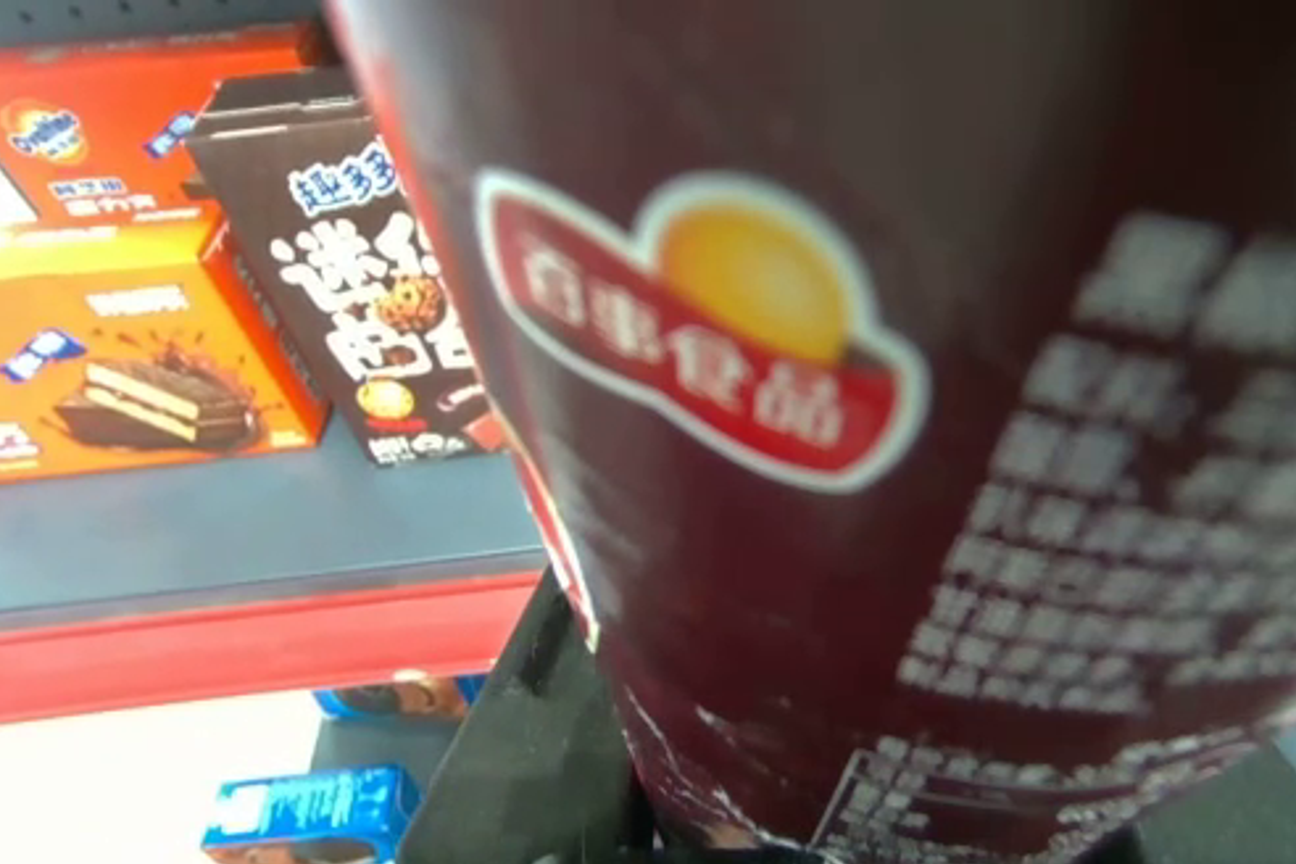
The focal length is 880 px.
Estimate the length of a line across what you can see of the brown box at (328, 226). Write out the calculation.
Physical size ≈ 14.6 cm
Edges: (250, 78), (447, 454)
Apparent size = √((447 − 250)² + (454 − 78)²) = 424 px
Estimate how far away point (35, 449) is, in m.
0.363
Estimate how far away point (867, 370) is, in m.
0.033
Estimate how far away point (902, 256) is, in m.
0.029
